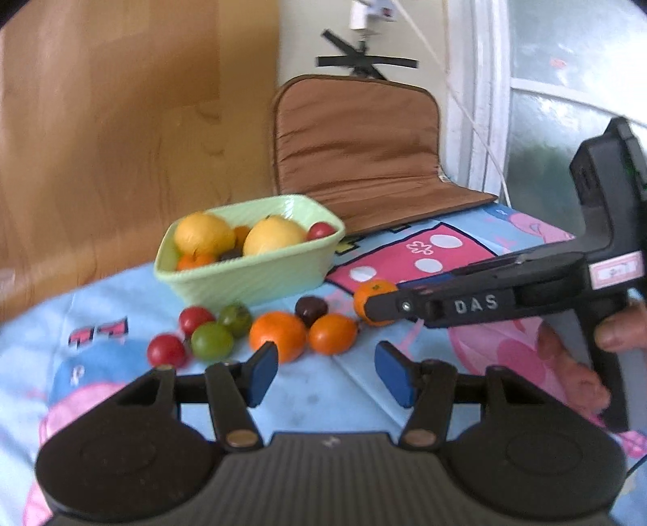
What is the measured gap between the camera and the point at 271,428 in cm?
15.9

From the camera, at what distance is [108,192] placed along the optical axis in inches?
12.59

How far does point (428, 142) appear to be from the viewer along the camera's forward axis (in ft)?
1.851

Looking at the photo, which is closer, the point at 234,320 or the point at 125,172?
the point at 234,320

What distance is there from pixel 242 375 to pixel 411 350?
139 millimetres

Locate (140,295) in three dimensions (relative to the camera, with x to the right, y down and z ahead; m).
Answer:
(-0.209, 0.018, 0.283)

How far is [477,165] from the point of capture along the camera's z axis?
602 mm

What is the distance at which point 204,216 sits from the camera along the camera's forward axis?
0.951ft

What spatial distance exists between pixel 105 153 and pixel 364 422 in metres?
0.423

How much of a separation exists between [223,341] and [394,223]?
0.264m

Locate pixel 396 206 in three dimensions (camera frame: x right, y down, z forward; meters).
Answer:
(0.097, -0.109, 0.437)

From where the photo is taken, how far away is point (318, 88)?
402 millimetres

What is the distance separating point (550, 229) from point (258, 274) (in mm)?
443

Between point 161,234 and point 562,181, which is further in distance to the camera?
point 562,181

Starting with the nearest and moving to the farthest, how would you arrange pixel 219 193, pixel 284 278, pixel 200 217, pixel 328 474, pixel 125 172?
pixel 328 474
pixel 284 278
pixel 200 217
pixel 125 172
pixel 219 193

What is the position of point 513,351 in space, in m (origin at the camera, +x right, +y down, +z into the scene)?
(0.139, 0.056, 0.196)

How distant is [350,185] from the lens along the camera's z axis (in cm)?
50.1

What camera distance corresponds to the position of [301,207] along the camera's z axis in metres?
0.355

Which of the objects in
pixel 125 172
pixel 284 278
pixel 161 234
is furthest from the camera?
pixel 161 234

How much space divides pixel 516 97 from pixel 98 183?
2.405 feet

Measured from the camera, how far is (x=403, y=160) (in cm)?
54.6

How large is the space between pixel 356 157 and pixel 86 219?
444 mm

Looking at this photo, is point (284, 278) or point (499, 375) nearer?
point (499, 375)
